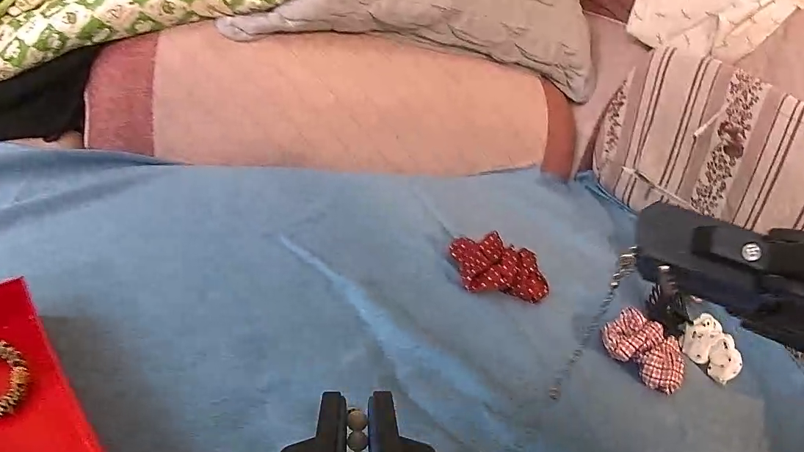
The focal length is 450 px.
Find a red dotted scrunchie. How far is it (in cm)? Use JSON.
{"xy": [498, 272], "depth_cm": 39.0}
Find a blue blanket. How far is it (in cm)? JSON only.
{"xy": [215, 312], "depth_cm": 31.7}
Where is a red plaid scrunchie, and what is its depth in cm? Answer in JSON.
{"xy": [645, 345], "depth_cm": 34.3}
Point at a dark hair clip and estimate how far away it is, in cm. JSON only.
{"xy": [667, 304], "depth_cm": 42.4}
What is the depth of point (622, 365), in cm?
36.0
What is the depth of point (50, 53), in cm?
42.5
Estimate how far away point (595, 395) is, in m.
0.32
